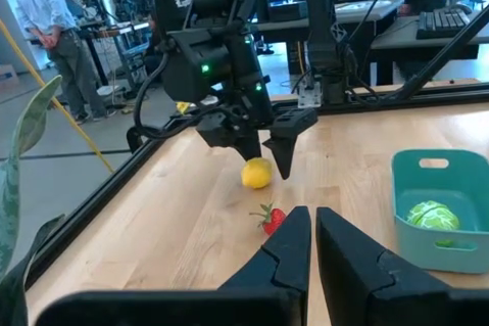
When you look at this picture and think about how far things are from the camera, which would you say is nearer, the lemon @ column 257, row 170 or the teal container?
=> the teal container
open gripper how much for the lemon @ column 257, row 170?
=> 4.4 cm
